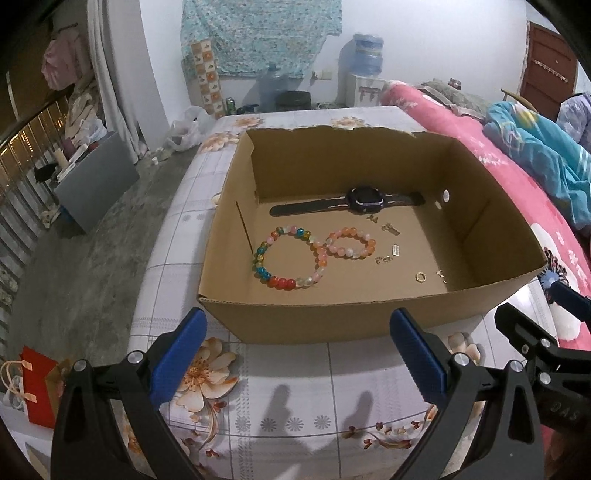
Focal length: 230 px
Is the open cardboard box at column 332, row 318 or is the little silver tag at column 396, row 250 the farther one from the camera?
the little silver tag
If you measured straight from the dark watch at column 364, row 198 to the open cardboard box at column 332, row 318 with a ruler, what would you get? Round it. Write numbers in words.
twenty-one centimetres
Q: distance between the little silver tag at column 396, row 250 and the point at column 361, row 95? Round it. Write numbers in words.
one hundred eighty centimetres
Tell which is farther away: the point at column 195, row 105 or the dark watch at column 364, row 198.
the point at column 195, row 105
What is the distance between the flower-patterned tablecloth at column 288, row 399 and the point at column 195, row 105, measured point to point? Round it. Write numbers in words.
two hundred seventeen centimetres
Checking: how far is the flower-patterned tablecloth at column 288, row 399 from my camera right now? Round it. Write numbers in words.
seventeen centimetres
